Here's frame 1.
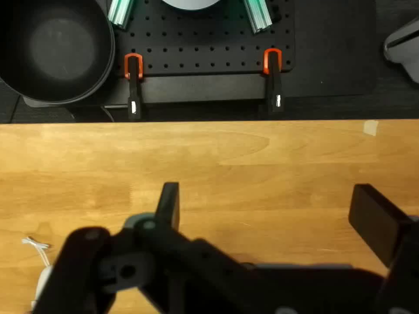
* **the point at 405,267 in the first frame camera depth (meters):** 0.088
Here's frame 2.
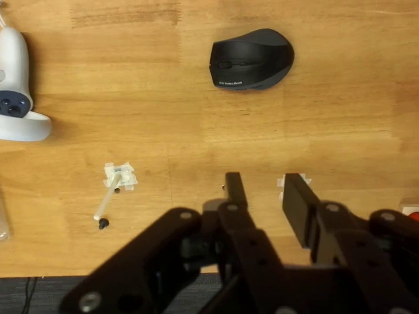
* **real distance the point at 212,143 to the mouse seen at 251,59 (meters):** 0.129
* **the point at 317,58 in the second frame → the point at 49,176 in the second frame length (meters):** 0.410
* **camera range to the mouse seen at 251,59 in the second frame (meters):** 0.380
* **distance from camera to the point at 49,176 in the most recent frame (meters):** 0.470
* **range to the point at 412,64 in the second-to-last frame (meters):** 1.159
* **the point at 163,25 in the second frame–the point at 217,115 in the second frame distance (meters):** 0.134
